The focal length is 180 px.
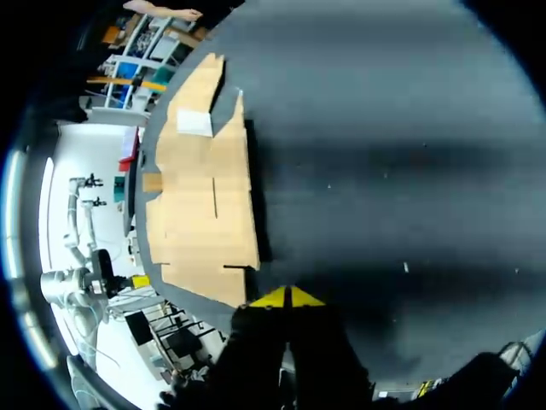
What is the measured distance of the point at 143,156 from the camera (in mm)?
462

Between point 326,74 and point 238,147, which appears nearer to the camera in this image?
point 326,74

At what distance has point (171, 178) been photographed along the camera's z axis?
0.258 meters

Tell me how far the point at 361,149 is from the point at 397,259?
0.066 meters

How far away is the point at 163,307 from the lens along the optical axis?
184.8cm

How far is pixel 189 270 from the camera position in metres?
0.222

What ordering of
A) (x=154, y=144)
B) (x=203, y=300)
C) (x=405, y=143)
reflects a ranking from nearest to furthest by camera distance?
(x=405, y=143) < (x=203, y=300) < (x=154, y=144)

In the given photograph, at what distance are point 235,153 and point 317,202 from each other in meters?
0.092

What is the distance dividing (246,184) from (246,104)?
86 mm

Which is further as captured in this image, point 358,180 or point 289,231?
point 289,231

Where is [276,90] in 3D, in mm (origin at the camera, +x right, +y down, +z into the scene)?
(-7, -110, 125)

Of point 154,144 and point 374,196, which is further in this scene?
point 154,144

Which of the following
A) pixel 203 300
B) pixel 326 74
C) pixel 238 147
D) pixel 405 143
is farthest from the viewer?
pixel 203 300

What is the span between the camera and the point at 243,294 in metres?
0.145

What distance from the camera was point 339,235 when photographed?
0.342 ft

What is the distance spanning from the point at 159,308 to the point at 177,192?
2.667 metres

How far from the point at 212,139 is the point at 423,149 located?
0.197m

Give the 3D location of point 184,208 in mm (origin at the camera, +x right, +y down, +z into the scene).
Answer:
(-141, -14, 221)

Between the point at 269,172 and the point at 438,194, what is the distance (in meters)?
0.115

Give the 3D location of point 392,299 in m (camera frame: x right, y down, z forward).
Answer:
(0.063, 0.048, 0.085)

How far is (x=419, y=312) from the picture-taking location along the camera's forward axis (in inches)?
2.91

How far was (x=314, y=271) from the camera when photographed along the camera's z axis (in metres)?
0.115

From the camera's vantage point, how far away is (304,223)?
118 millimetres
